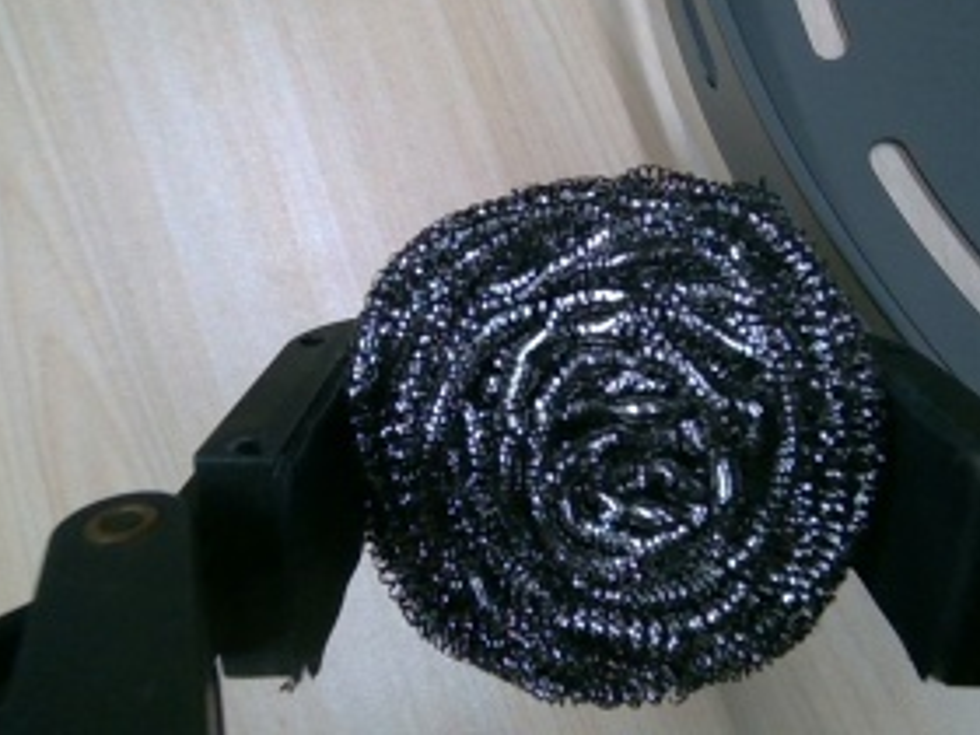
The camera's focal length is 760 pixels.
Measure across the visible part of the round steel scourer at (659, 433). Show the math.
Physical span ≈ 4.6 cm
Opposite edges: (368, 476), (881, 401)
Apparent span = sqrt((881 - 368)^2 + (476 - 401)^2) = 518 px
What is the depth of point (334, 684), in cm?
17.5
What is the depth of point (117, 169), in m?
0.19
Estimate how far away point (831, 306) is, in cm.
6.5
